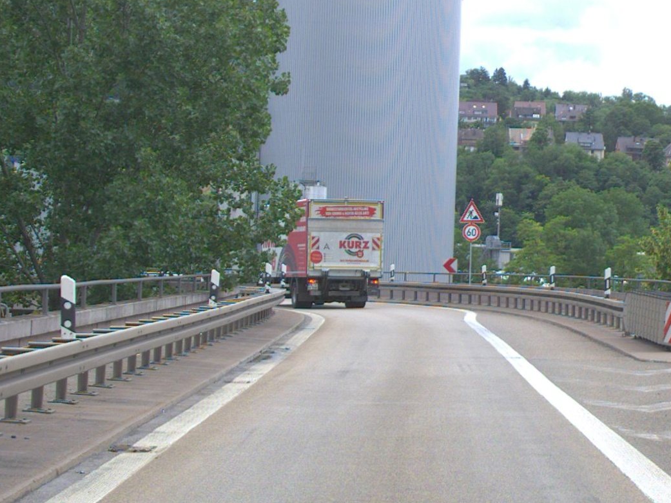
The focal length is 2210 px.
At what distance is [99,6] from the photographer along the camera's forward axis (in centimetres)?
4981

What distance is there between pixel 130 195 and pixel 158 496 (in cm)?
3103

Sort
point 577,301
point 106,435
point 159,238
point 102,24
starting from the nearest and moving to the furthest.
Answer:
point 106,435 → point 159,238 → point 102,24 → point 577,301

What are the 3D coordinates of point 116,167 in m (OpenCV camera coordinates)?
(-4.43, -1.69, 44.94)

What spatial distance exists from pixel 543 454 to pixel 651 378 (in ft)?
40.0

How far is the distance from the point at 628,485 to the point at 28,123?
33.9 metres

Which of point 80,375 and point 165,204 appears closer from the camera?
point 80,375

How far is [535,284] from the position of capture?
70925 mm

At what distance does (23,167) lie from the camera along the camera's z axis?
1866 inches

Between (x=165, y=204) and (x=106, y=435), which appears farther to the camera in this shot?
(x=165, y=204)

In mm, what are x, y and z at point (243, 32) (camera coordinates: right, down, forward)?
(-1854, -4389, 44812)

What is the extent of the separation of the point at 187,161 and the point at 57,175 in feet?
11.4

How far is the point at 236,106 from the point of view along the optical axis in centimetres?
4581

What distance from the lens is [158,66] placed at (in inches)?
1753

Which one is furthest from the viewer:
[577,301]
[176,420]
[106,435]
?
[577,301]

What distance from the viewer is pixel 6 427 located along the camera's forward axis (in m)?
17.1

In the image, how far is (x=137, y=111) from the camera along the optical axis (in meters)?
45.3

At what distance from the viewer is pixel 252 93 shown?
150ft

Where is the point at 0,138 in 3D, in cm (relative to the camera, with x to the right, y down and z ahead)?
(-707, -237, 4699)

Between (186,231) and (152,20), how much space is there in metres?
5.65

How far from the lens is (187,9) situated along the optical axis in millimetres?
44431

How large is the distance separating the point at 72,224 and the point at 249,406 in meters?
22.9

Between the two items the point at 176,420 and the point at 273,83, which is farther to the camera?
the point at 273,83
